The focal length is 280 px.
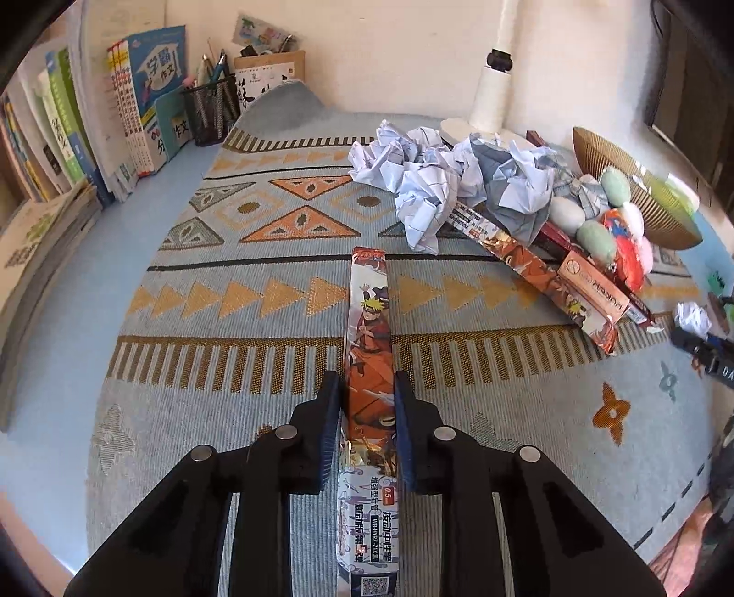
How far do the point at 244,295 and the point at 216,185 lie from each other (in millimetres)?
157

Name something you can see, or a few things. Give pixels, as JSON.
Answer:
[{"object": "black mesh pen holder", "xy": [211, 115]}, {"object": "desk", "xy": [55, 331]}]

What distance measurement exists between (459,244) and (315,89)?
1.117ft

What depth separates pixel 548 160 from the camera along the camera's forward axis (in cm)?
20.2

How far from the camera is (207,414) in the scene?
4.51 inches

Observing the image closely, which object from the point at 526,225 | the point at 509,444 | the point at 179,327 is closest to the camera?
the point at 509,444

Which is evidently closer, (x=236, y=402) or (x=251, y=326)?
(x=236, y=402)

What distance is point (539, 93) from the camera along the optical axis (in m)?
0.301

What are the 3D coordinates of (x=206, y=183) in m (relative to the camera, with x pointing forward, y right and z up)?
(0.236, -0.160, 0.126)

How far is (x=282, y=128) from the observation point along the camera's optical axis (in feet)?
0.980

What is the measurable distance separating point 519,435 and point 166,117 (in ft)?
1.624

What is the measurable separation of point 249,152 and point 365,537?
1.162 ft

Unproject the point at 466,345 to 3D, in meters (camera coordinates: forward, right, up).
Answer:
(0.143, 0.055, -0.020)

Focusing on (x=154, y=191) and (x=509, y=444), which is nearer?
(x=509, y=444)

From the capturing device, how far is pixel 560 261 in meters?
0.185

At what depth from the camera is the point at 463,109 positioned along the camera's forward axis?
1.146 feet

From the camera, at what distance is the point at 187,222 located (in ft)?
0.654

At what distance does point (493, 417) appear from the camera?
0.120m
